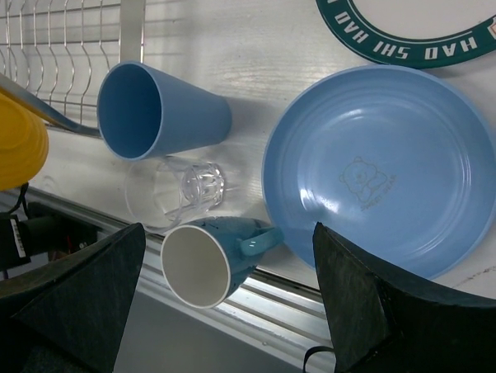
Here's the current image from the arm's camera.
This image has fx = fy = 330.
Was the camera aimed too far right to have the yellow bowl near (x=15, y=133) centred? Format: JSON Answer: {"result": "yes"}
Of right or left, which half of the picture contains the part of the yellow bowl near (x=15, y=133)? Format: JSON Answer: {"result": "left"}
